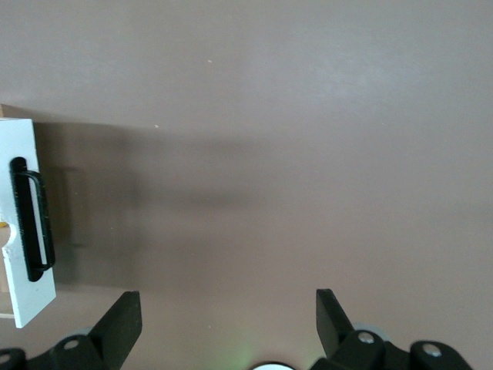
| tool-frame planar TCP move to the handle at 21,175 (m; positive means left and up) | (0.325, 0.044) |
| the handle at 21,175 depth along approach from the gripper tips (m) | 0.286 |
